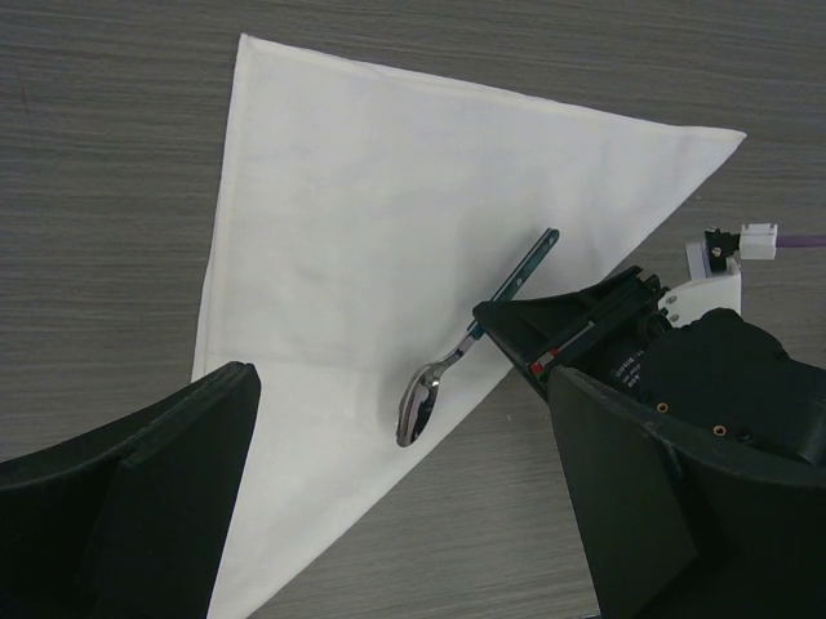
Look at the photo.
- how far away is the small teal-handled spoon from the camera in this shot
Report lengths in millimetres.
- Looks like 376 mm.
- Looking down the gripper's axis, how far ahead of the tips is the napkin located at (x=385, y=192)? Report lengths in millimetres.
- About 255 mm.
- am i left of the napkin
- no
